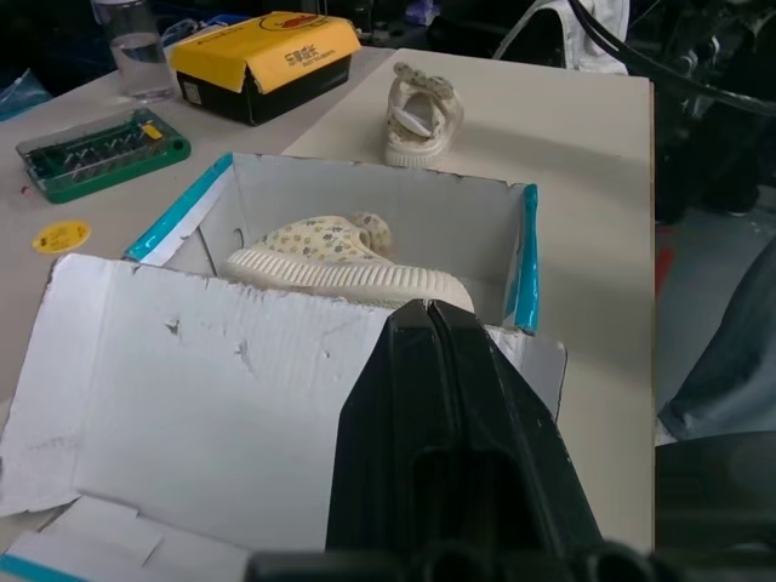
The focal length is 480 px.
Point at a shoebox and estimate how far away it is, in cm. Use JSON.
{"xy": [249, 72], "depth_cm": 52.0}
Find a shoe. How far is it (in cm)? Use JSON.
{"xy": [321, 255], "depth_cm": 28.2}
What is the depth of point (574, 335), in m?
0.32
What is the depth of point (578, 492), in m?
0.06
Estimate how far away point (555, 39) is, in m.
0.83
